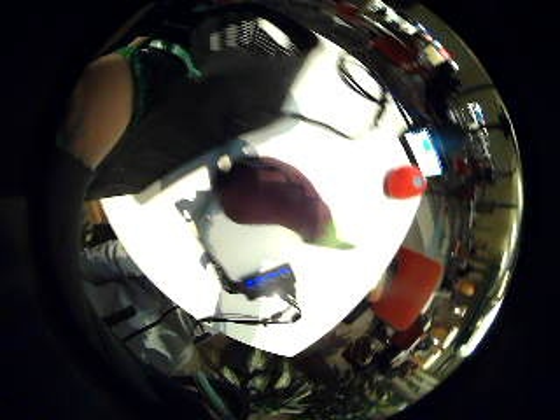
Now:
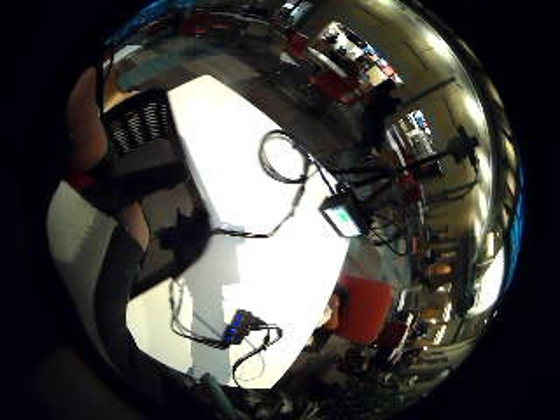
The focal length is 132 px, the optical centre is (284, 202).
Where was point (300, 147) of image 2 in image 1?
[375, 73]
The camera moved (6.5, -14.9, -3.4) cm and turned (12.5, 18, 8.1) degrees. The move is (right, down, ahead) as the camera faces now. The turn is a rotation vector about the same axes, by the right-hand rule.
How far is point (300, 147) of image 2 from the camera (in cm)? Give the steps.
Same point in image 1: (375, 73)
Lens distortion: too large to triangulate
Estimated depth: about 35.8 cm
